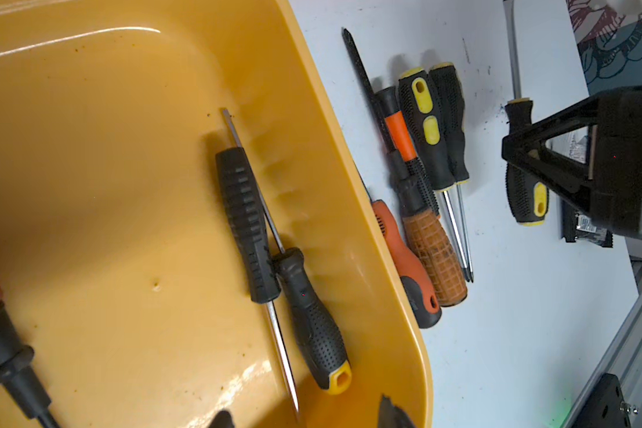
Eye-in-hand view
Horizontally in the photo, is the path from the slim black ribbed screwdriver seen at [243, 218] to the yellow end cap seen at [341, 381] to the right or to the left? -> Right
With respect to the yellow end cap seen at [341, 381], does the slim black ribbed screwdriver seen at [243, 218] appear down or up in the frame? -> Up
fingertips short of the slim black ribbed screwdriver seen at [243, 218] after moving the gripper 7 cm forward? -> Yes
